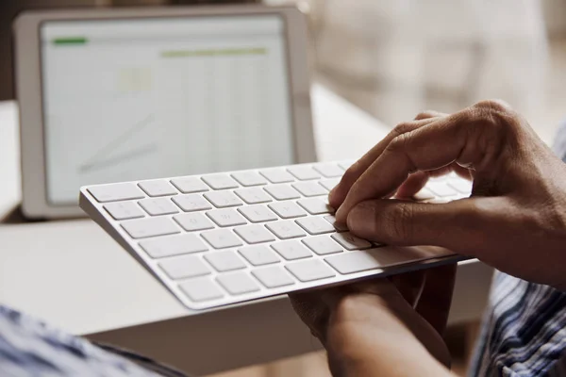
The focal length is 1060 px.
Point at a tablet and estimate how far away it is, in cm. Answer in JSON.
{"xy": [156, 96], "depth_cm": 83.1}
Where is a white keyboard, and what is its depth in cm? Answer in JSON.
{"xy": [250, 232], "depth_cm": 56.5}
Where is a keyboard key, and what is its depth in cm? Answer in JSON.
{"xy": [376, 258], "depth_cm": 56.1}
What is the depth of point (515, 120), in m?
0.582
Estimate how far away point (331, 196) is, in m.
0.617
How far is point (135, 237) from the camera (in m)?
0.539
